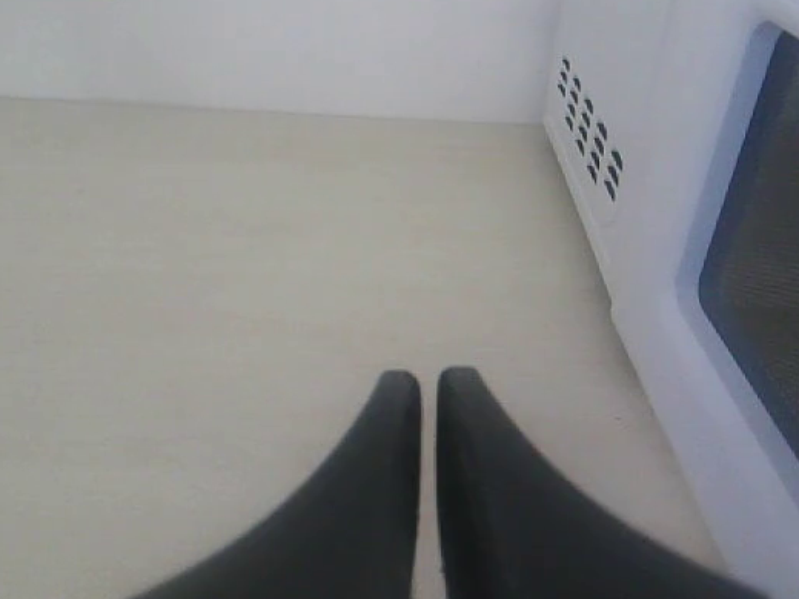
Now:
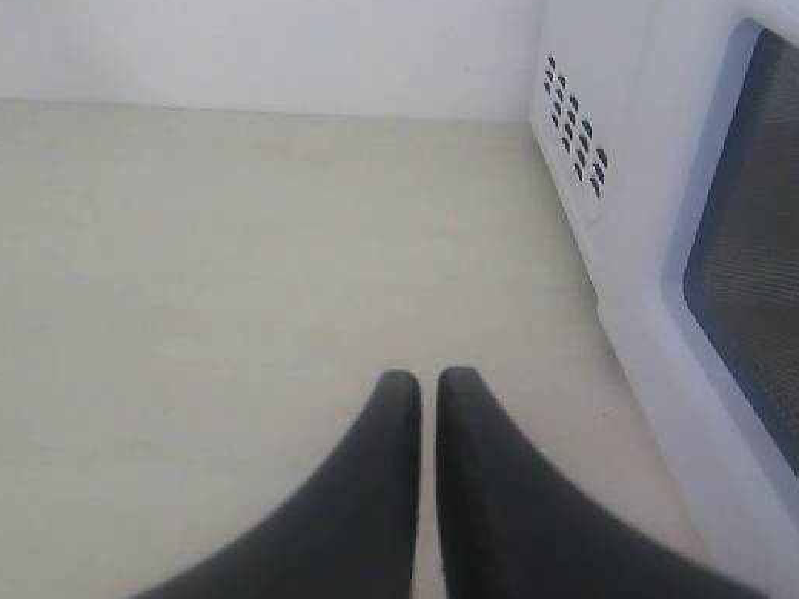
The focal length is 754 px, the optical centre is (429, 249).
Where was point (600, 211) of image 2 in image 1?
[613, 213]
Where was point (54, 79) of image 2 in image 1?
[71, 76]
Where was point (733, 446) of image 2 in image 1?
[747, 450]
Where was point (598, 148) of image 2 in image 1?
[613, 150]
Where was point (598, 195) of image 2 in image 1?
[612, 198]
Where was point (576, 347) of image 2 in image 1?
[589, 350]
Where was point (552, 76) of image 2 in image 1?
[567, 77]
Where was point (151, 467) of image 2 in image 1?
[165, 462]
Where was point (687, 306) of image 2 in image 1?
[702, 310]
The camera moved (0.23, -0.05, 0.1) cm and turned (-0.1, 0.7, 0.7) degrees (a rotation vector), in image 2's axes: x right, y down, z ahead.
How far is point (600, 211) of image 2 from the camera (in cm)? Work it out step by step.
In image 1: (613, 213)
Lens distortion: small
With the camera's turn undone = (613, 213) rotated by (0.1, -0.7, -0.7) degrees = (603, 210)
Shift in x = 603 − 600 = 3 px, too small to triangulate
Depth ≈ 41.6 cm
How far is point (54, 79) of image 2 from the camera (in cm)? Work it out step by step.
In image 1: (71, 76)
Lens distortion: small
With the camera's turn undone = (71, 76) rotated by (0.1, -0.7, -0.7) degrees = (57, 78)
Shift in x = 57 − 54 = 3 px, too small to triangulate
Depth ≈ 61.9 cm
